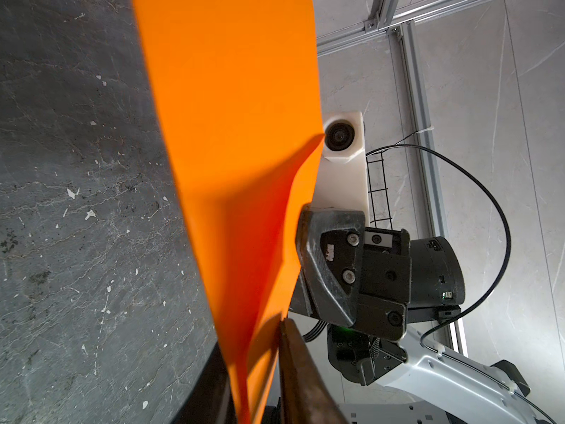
[request] So is the spot at (107, 309) further from the camera than 100 mm, would you say? True or false?
[reply] True
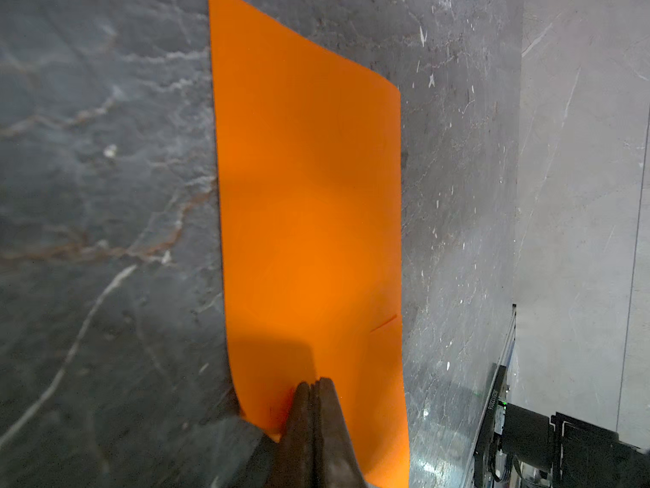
[request] So is the spot at (296, 404) further from the camera than 48 mm, would you say? True or false?
[reply] True
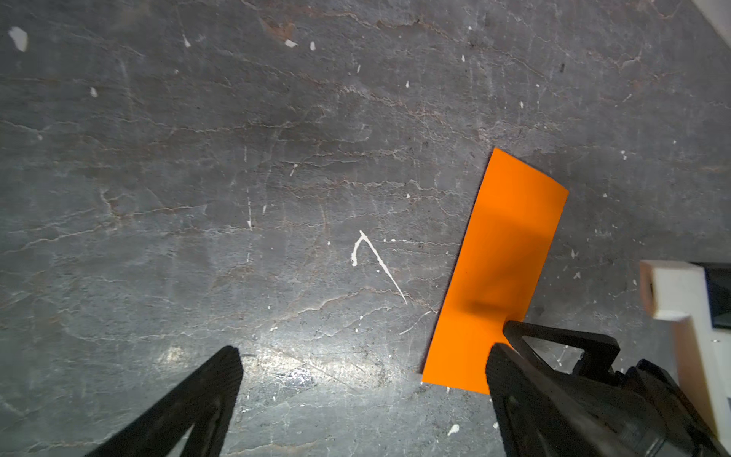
[request] So is the spot at (171, 381) further from the camera than 220 mm, would you say? True or false?
[reply] False
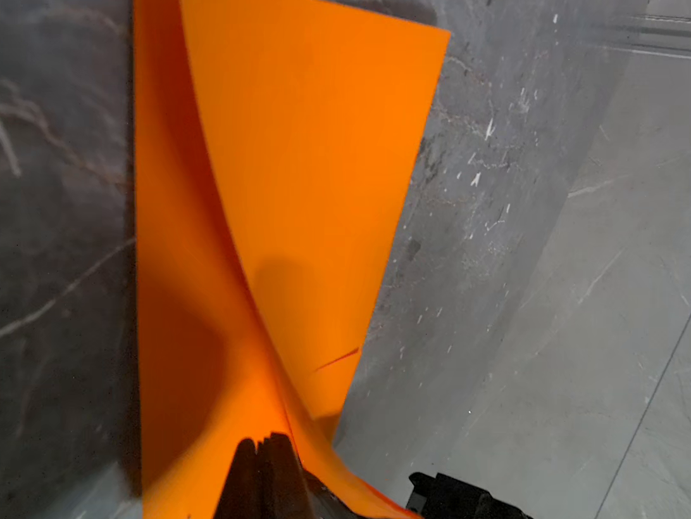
[request] So is the spot at (442, 89) further from the camera than 200 mm, would you say? True or false?
[reply] False
